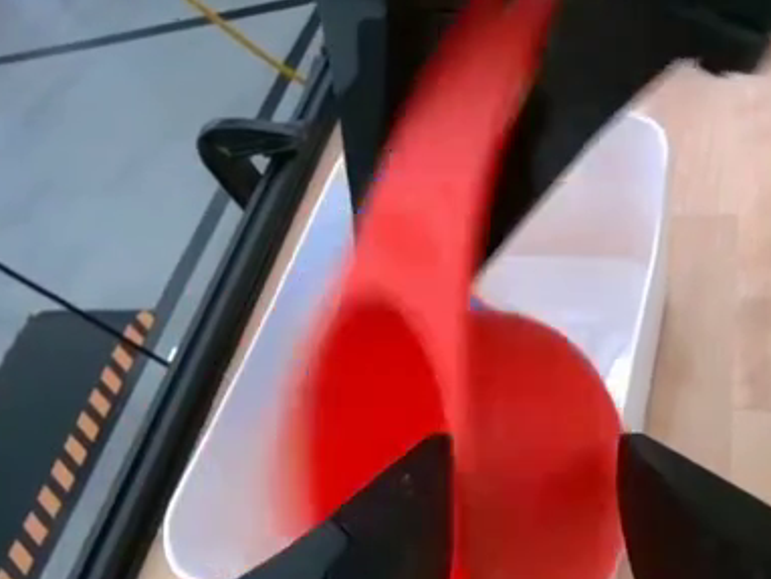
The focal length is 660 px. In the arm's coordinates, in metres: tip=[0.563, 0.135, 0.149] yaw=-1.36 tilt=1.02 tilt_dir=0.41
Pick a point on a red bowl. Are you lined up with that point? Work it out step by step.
Red bowl: pixel (519, 473)
Spot straight below the gripper: (536, 471)
Offset right in the image ~ -0.001 m
Offset up in the image ~ -0.004 m
Image right, in the arm's axes = (cos(yaw), sin(yaw)) = (cos(-1.36), sin(-1.36)) = (0.209, -0.978)
Image up, in the arm's axes = (-sin(yaw), cos(yaw)) = (0.978, 0.209)
Move = offset right * image right + offset up * image up = -0.001 * (0.209, -0.978) + (-0.004) * (0.978, 0.209) = (-0.004, 0.000) m
Target = tip + move = (0.563, 0.135) + (-0.004, 0.000) = (0.559, 0.135) m
Length of the move = sqrt((-0.004)**2 + 0.000**2) = 0.004 m
Lined up (within 0.02 m)? 0.004 < 0.02, so yes
